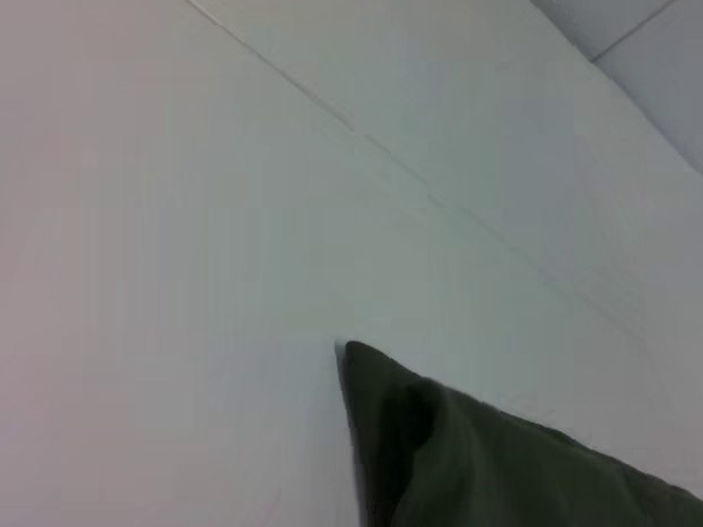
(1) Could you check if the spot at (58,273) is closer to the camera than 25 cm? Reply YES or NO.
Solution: YES
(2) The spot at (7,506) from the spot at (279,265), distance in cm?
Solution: A straight line from the spot at (7,506) to the spot at (279,265) would be 13.6 cm long.
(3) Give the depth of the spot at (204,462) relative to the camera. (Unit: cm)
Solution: The spot at (204,462) lies at roughly 19.9 cm from the camera.
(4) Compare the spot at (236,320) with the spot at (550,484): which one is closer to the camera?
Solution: Comparing the spot at (236,320) and the spot at (550,484), the smaller distance from the camera belongs to the spot at (236,320).
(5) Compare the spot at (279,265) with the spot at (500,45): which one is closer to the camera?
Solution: The spot at (279,265) and the spot at (500,45) differ in depth, and the closer of them is the spot at (279,265).
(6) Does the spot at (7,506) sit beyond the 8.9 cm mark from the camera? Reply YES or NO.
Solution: YES
